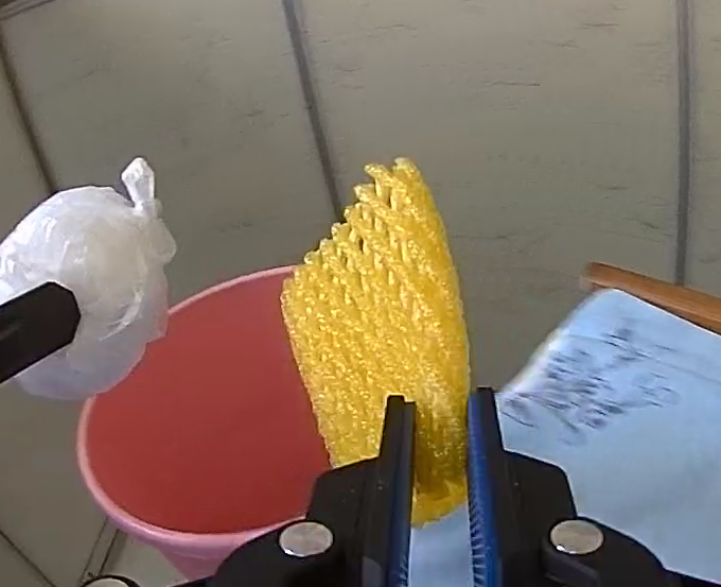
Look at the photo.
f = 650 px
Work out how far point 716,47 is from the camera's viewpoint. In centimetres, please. 56.2cm
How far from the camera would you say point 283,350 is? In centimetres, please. 47.3cm
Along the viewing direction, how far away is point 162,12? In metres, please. 0.636m
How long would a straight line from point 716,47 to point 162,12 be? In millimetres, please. 588mm
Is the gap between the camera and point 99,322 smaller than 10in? Yes
